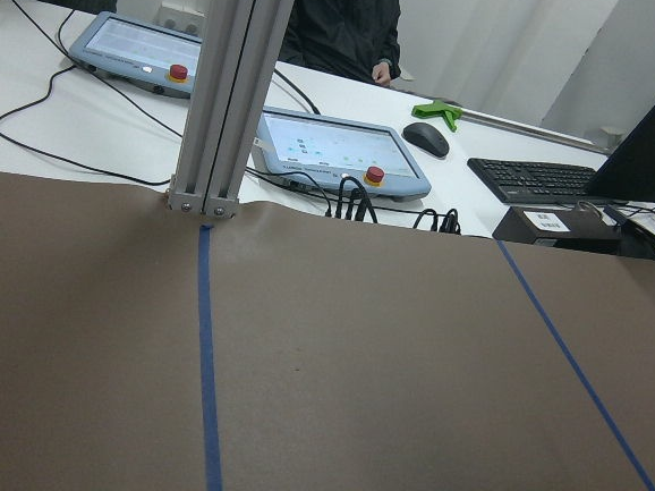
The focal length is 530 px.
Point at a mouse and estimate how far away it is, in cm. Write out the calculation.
Position in the image: (422, 134)
Endpoints: (405, 126), (448, 149)
Span in the image = √((448 - 405)² + (149 - 126)²) = 49 px
Actual span ≈ 10.5 cm
Distance = focal length · actual span / span in the image = 530 · 10.5 / 49 = 113.6 cm
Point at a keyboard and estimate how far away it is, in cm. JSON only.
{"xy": [517, 181], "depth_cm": 113.4}
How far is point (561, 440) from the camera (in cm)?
49.1
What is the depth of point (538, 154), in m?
1.357
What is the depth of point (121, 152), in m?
0.751
